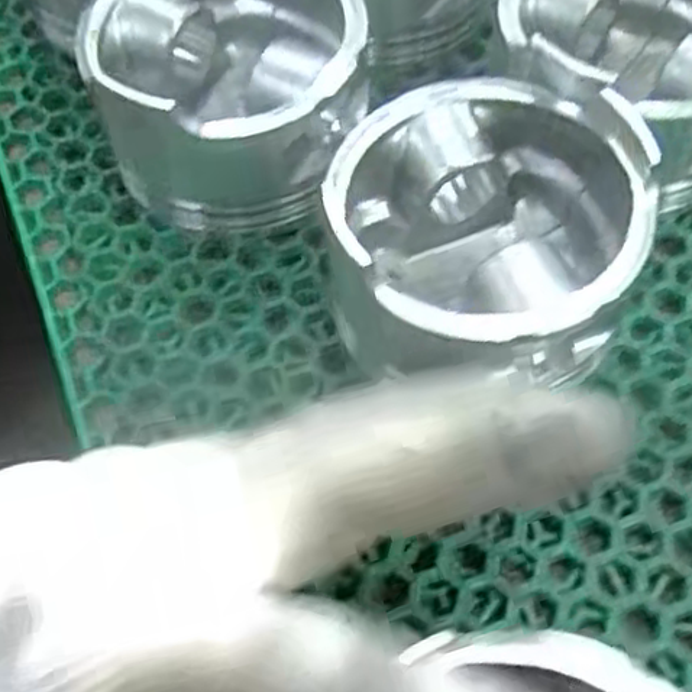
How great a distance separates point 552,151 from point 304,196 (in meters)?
0.07

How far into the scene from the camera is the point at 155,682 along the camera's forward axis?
138 mm

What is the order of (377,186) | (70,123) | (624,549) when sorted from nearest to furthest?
(624,549) < (377,186) < (70,123)

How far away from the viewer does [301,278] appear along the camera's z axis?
0.28 m

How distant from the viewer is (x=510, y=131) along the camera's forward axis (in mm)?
256

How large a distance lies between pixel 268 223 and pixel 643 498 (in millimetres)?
130

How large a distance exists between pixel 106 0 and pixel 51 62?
0.194 feet

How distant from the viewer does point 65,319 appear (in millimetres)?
271

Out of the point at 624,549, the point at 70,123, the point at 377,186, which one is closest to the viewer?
the point at 624,549

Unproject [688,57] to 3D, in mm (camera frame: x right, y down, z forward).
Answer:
(94, -79, 258)

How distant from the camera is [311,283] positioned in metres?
0.27

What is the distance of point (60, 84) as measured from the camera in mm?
314

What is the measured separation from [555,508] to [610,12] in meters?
0.15

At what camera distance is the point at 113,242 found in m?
0.28

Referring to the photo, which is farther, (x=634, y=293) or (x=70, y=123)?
(x=70, y=123)

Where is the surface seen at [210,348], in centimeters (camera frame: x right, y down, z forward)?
(-3.8, 0.1, 26.4)

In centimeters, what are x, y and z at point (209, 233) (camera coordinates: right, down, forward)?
(-4.0, -3.3, 27.9)

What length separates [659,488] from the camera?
0.24 m

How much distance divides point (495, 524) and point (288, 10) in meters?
0.17

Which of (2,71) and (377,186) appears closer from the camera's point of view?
(377,186)

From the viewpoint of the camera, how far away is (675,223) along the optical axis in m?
0.28

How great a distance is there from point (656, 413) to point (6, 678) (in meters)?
0.17

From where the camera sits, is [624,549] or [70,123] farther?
[70,123]
